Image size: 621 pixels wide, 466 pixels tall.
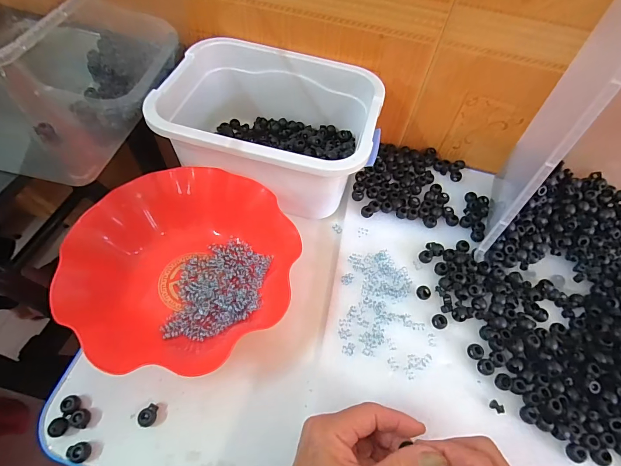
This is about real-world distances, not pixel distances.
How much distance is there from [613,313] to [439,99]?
1.055 ft

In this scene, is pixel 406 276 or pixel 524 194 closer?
pixel 524 194

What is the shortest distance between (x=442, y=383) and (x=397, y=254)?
0.148 m

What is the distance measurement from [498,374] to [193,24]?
559 mm

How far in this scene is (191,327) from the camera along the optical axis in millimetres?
365

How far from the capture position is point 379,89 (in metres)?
0.431

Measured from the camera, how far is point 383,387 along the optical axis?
0.348 m

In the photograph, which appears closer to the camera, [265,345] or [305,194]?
[265,345]

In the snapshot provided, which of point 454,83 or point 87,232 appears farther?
point 454,83

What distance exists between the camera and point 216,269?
40.6 cm

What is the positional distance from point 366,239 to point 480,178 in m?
0.210

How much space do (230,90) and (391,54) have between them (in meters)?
0.230

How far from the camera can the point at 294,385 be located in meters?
0.352

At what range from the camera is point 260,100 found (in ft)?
1.705

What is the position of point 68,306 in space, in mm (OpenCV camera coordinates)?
(-222, 67, 323)

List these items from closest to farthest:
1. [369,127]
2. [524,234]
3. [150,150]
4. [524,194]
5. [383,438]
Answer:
[383,438], [524,194], [369,127], [524,234], [150,150]

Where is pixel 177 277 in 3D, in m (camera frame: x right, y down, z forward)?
(-0.151, 0.050, 0.400)

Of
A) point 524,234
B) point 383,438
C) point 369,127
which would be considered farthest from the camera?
point 524,234

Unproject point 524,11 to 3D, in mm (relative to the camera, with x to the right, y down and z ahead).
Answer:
(221, -228, 363)

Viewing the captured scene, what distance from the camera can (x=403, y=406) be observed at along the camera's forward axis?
1.116ft

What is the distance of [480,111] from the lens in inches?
18.25

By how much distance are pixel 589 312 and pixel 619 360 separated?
55 mm

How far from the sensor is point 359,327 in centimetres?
37.3
